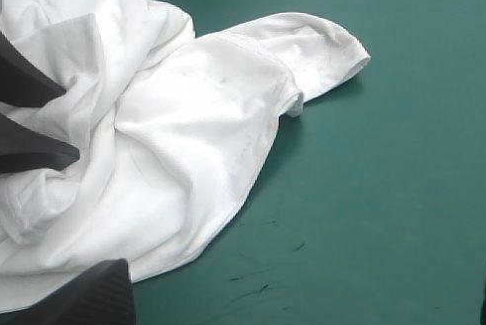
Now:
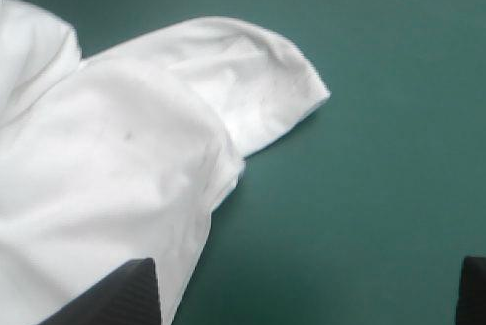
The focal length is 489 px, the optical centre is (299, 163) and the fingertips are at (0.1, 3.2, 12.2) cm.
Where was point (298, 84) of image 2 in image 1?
[346, 53]
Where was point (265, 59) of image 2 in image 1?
[323, 40]
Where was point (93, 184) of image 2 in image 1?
[198, 107]
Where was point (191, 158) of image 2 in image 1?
[266, 89]
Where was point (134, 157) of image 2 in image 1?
[226, 93]
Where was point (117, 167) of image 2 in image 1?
[214, 99]
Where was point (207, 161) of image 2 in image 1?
[277, 89]
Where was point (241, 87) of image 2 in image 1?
[305, 59]
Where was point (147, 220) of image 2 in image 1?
[233, 129]
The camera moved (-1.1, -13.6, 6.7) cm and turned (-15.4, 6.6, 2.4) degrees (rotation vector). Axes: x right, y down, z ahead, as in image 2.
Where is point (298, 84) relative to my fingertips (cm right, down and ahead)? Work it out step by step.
Match in image 1: (346, 53)
Lens distortion: small
Without the rotation = (346, 53) rotated by (15.4, -6.6, -2.4) degrees = (283, -98)
Parallax in y = -98 - 84 = -182 px
Pixels from centre = -98 - 163 = -261 px
Depth = (focal length · move down - pixels from centre · move ahead) / parallax = (489 · (-13.6) - (-261) · 6.7) / (-182) = (-6650.4 - (-1748.7)) / (-182) = -4901.7 / (-182) = 26.9 cm
Right of the camera = (x - centre x) · depth / focal length = (298 - 299) · 26.9 / 489 = -0.1 cm
Down from the camera = (y - centre y) · depth / focal length = (84 - 163) · 26.9 / 489 = -4.3 cm
From the fingertips = (right, down, depth) - fingertips = (-0.1, -4.3, 26.9) - (0.1, 3.2, 12.2) = (-0.2, -7.5, 14.7) cm
Is that point where the fingertips would close? no
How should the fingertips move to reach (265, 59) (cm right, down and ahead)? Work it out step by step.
Match in image 1: (323, 40)
Lens distortion: small
Without the rotation = (323, 40) rotated by (15.4, -6.6, -2.4) degrees = (257, -114)
Parallax in y = -114 - 59 = -173 px
Pixels from centre = -114 - 163 = -277 px
Depth = (focal length · move down - pixels from centre · move ahead) / parallax = (489 · (-13.6) - (-277) · 6.7) / (-173) = (-6650.4 - (-1855.9)) / (-173) = -4794.5 / (-173) = 27.7 cm
Right of the camera = (x - centre x) · depth / focal length = (265 - 299) · 27.7 / 489 = -1.9 cm
Down from the camera = (y - centre y) · depth / focal length = (59 - 163) · 27.7 / 489 = -5.9 cm
From the fingertips = (right, down, depth) - fingertips = (-1.9, -5.9, 27.7) - (0.1, 3.2, 12.2) = (-2.0, -9.1, 15.5) cm
Is that point where the fingertips would close? no
